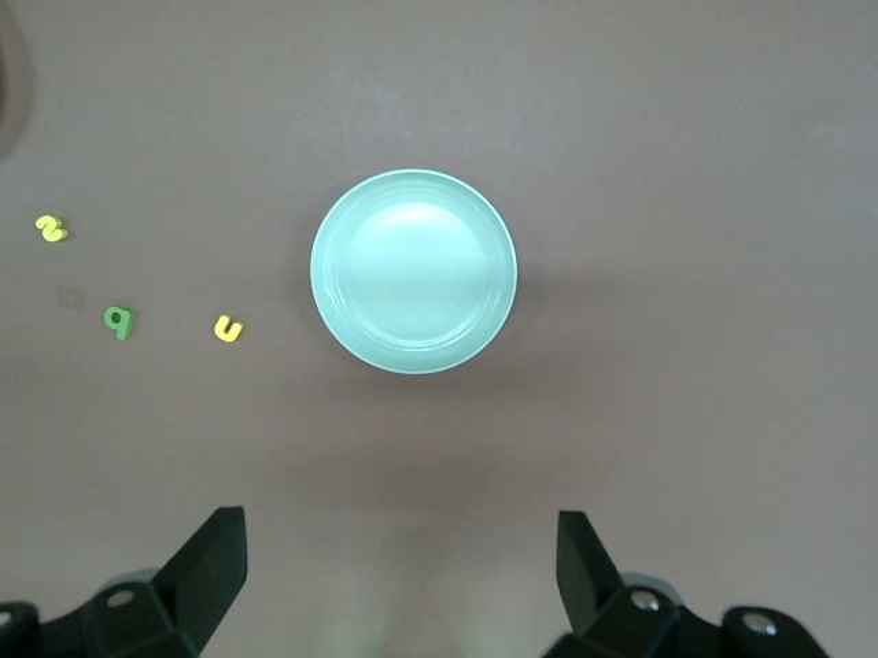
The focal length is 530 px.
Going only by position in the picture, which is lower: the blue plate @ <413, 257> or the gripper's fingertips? the gripper's fingertips
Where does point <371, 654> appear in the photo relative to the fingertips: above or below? below
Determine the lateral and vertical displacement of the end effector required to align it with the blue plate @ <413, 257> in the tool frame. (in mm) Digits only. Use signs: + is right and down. [-14, -90]
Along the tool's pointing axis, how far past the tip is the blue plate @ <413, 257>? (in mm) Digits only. 379
